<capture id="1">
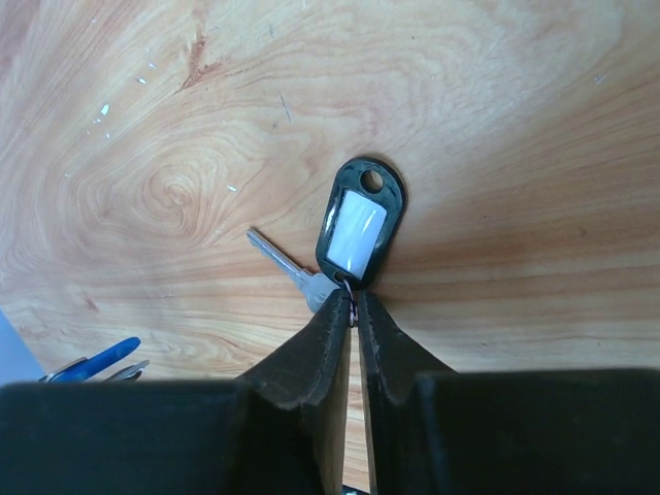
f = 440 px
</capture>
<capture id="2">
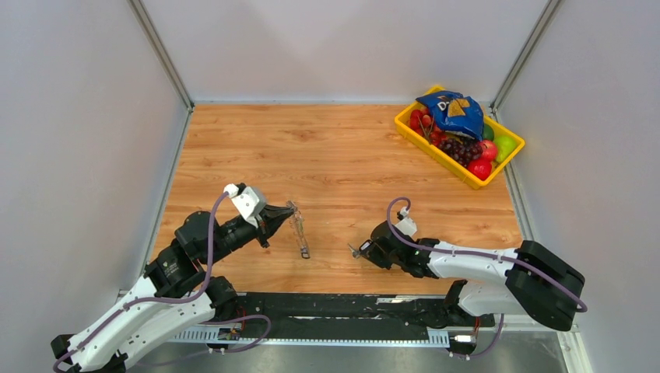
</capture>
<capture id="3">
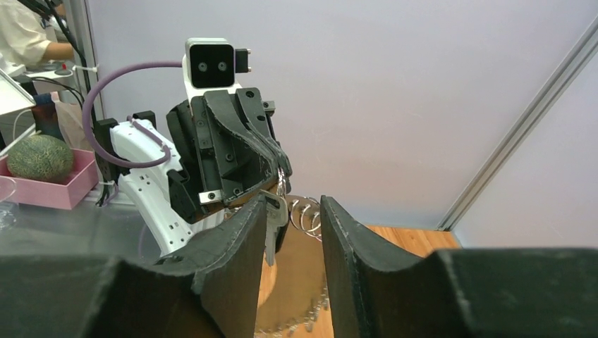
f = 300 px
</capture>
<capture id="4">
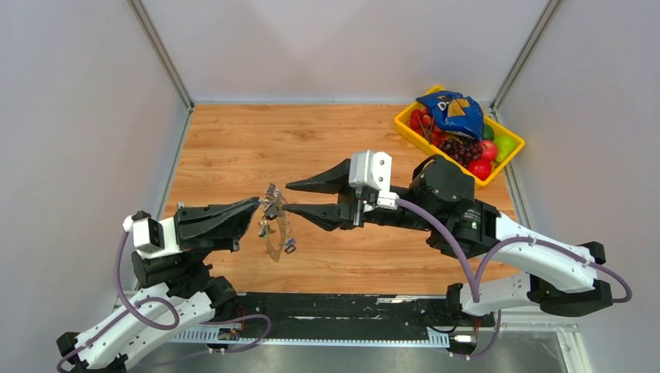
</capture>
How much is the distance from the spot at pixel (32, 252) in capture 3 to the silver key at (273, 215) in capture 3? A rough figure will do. 27 inches
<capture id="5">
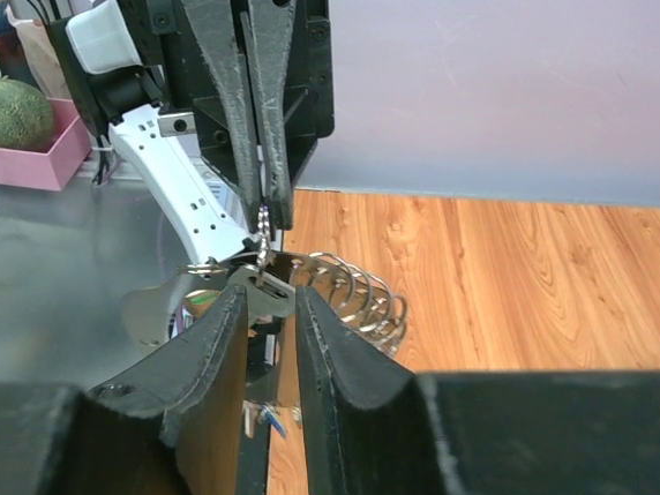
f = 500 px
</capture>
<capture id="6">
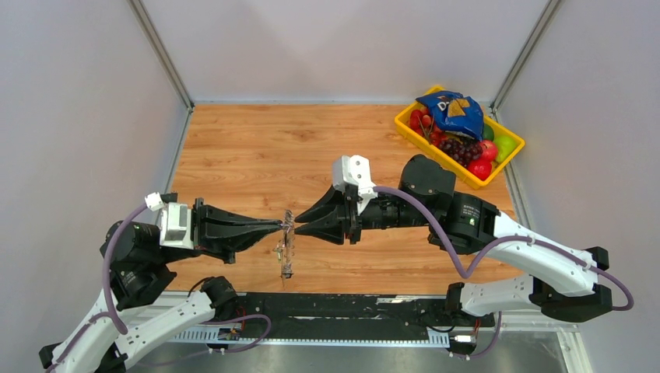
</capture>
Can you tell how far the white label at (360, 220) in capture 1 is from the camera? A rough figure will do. 5 inches
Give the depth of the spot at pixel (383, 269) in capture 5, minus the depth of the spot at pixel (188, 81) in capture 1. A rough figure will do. 22 inches
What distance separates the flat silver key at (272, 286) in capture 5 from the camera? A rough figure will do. 6 inches
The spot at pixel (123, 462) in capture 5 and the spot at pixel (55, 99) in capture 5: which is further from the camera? the spot at pixel (55, 99) in capture 5
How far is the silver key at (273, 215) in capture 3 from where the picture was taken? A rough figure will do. 7 inches
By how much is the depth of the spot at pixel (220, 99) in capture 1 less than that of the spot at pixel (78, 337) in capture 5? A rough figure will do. 17 inches
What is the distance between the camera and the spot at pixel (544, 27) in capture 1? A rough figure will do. 3 inches
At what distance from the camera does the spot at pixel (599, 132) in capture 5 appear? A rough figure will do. 31 inches
